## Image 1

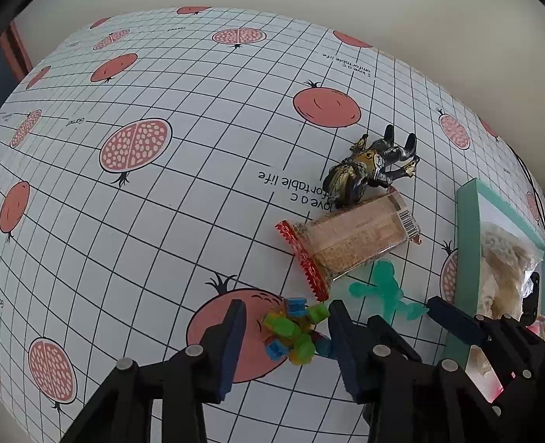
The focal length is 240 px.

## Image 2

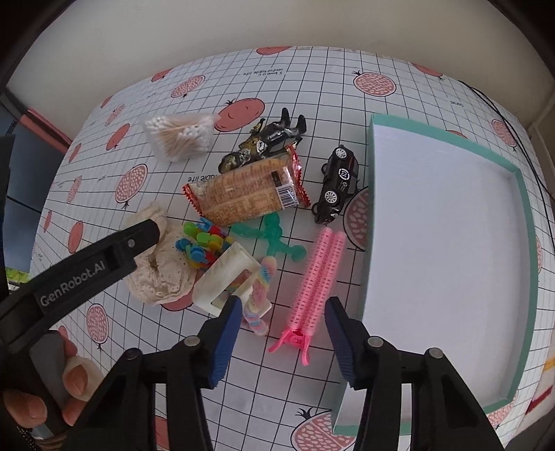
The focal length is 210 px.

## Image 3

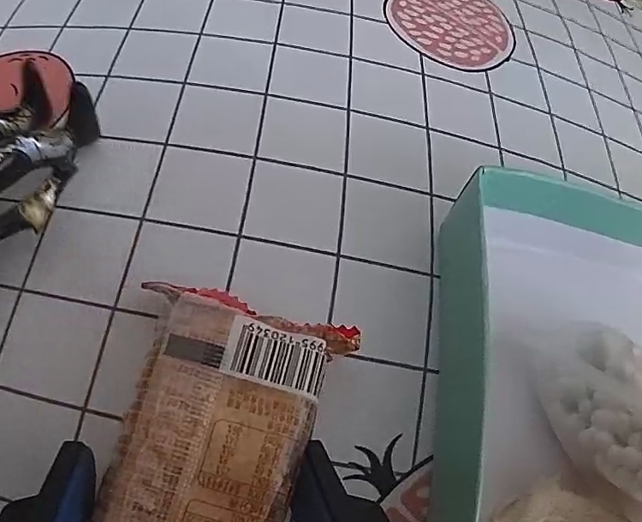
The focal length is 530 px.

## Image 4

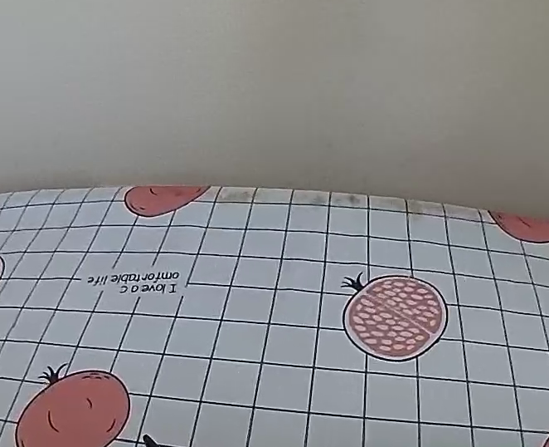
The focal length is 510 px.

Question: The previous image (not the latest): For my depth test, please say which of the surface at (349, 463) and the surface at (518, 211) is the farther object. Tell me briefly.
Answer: I'd go with the surface at (518, 211).

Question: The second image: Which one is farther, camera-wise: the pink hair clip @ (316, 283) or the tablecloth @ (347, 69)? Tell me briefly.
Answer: The tablecloth is more distant.

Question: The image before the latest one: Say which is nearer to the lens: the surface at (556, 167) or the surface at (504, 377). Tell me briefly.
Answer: The surface at (504, 377).

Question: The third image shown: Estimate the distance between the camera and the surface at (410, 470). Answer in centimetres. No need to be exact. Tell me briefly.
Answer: The depth is 14 cm.

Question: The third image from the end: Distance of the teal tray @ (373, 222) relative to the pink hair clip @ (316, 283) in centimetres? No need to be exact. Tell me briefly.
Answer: Straight line: 8 cm.

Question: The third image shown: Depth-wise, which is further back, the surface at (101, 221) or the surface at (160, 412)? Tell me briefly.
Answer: That would be the surface at (101, 221).

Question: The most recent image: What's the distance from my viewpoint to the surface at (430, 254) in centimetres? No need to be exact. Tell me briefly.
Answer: 38 cm.

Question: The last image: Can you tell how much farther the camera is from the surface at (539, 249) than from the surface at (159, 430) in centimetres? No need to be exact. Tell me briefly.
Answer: That's about 12 cm.

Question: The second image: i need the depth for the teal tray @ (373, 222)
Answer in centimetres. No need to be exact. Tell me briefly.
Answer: 18 cm or so.

